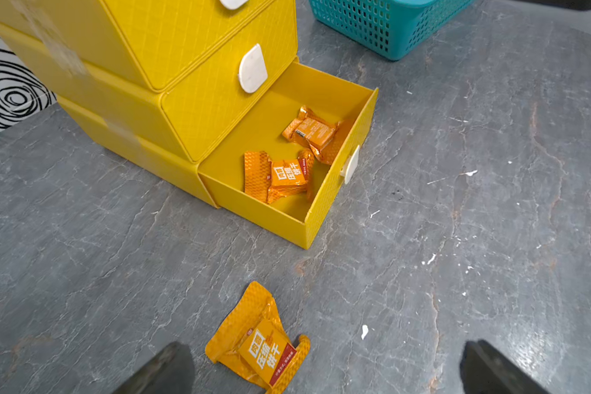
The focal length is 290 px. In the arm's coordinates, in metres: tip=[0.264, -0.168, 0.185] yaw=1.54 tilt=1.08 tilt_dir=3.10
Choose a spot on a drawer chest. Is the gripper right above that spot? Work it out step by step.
Drawer chest: at (164, 17)
Going straight down, the gripper lands at: (322, 384)
Offset right in the picture: about -0.102 m
Offset up in the picture: about 0.175 m
Picture right, in the arm's axes = (cos(yaw), sin(yaw)) = (cos(1.54), sin(1.54)) = (0.031, 1.000)
Picture up, in the arm's axes = (-sin(yaw), cos(yaw)) = (-1.000, 0.031)
Move = offset right * picture right + offset up * picture up = -0.102 * (0.031, 1.000) + 0.175 * (-1.000, 0.031) = (-0.178, -0.097) m
Target = tip + move = (0.264, -0.168) + (-0.178, -0.097) = (0.086, -0.265) m
Length of the move = sqrt((-0.178)^2 + (-0.097)^2) = 0.203 m
Lined up (within 0.02 m)? 0.203 >= 0.02, so no
